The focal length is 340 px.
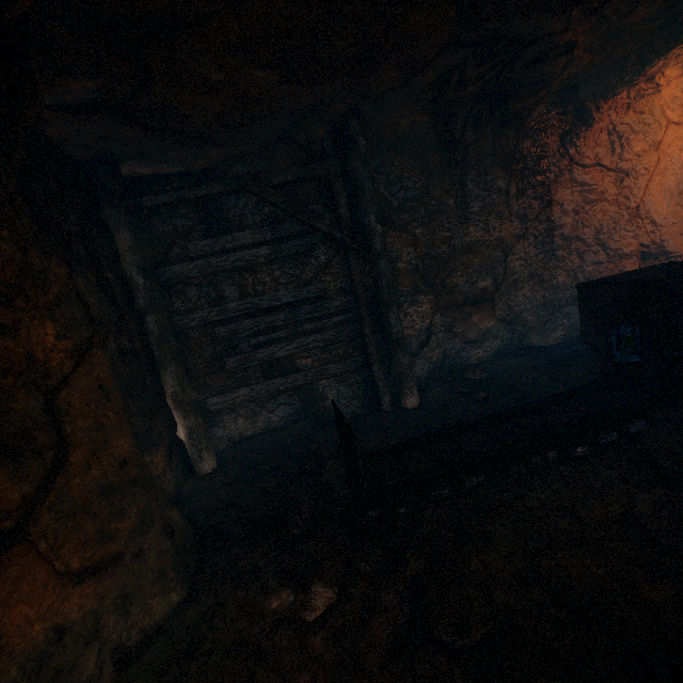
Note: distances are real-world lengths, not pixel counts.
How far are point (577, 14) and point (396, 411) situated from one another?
213 inches

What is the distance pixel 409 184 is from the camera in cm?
583

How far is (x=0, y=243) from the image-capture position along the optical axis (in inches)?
88.0

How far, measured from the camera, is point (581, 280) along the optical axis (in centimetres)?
698

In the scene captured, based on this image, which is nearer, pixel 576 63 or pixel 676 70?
pixel 576 63

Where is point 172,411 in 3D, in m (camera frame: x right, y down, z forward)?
(-2.50, 1.03, 5.05)

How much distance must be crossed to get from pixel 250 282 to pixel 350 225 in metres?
1.82

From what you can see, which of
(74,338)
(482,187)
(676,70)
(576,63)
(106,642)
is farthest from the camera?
(676,70)

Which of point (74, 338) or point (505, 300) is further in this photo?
point (505, 300)

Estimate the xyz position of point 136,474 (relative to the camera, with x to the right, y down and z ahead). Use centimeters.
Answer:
(-190, 123, 316)

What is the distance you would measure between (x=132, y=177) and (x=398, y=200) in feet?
13.8

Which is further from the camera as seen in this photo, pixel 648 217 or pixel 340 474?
pixel 648 217

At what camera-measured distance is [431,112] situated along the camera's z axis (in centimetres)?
500

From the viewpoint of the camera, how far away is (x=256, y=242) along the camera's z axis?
5160 mm

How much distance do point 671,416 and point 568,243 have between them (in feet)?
14.1

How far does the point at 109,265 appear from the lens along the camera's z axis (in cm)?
458

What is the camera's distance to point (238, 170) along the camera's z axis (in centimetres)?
552

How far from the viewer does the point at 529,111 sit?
547 centimetres

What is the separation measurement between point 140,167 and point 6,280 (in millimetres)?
3402

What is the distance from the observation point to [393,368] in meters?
5.70

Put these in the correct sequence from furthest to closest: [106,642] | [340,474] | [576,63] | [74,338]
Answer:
[576,63]
[340,474]
[74,338]
[106,642]

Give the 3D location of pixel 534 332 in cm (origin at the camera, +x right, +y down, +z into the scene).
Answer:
(408, -19, 723)

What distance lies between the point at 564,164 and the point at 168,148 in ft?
22.4
